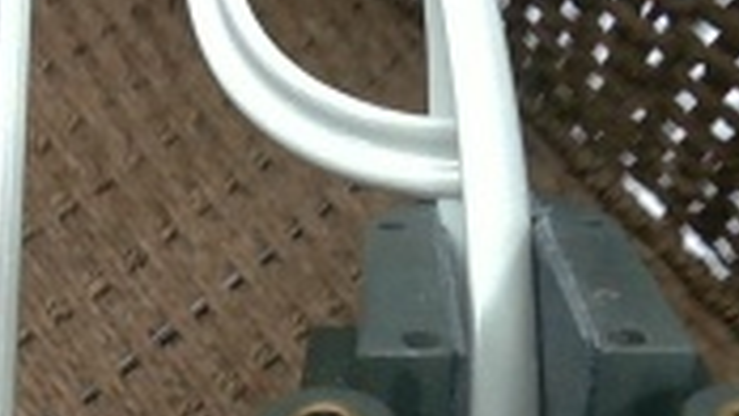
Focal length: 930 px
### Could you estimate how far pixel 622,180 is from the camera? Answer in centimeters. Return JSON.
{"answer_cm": 25.6}

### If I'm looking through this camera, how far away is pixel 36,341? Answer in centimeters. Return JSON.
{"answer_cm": 24.4}

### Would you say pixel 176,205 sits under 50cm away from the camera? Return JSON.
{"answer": true}

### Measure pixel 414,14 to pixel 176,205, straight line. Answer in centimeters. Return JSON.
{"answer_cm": 9.6}

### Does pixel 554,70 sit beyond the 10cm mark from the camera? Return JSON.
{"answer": true}

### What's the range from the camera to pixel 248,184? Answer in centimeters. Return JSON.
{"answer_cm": 26.6}

